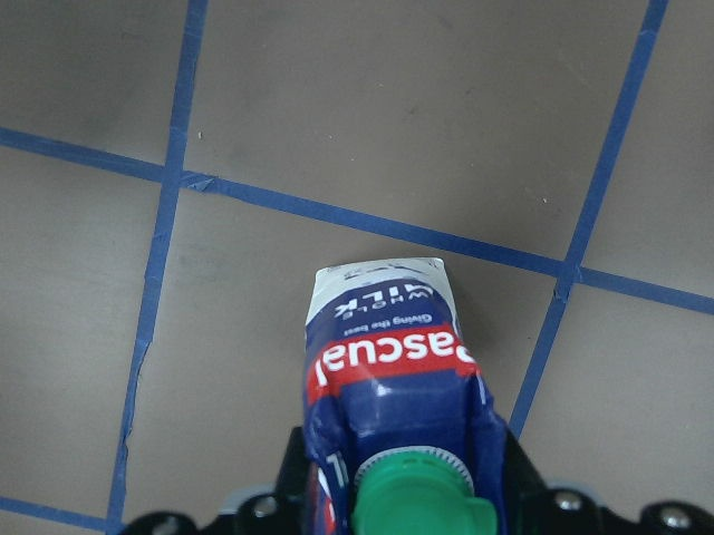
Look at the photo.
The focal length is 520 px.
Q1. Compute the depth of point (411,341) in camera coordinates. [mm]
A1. Roughly 144 mm.

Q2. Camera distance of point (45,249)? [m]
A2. Roughly 0.303 m.

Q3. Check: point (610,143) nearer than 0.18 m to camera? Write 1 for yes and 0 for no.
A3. 0

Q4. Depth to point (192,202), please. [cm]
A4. Roughly 29.6 cm.

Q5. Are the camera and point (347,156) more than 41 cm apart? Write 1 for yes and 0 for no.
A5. 0

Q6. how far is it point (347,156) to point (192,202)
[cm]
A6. Roughly 9.3 cm.

